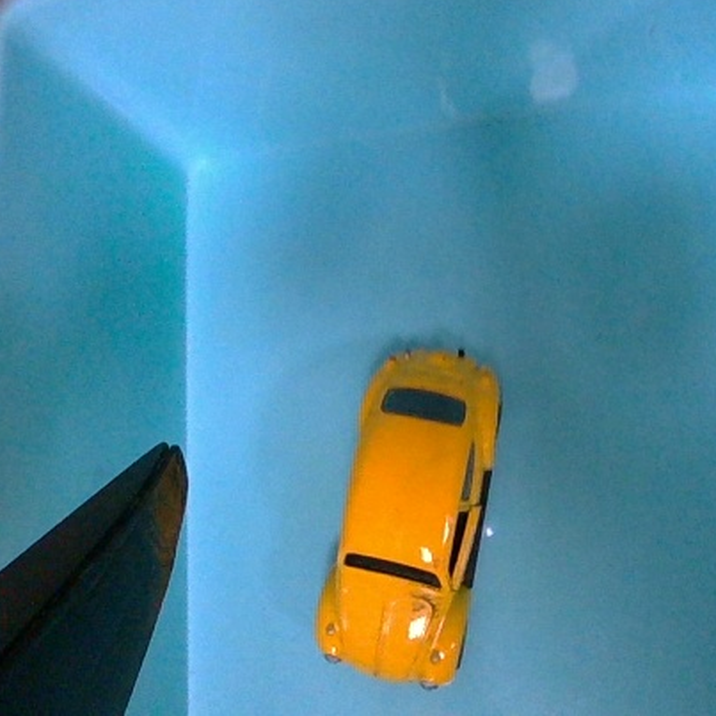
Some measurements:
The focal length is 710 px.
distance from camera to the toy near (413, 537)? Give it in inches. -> 7.8 inches
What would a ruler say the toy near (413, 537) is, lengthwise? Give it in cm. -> 9.8 centimetres
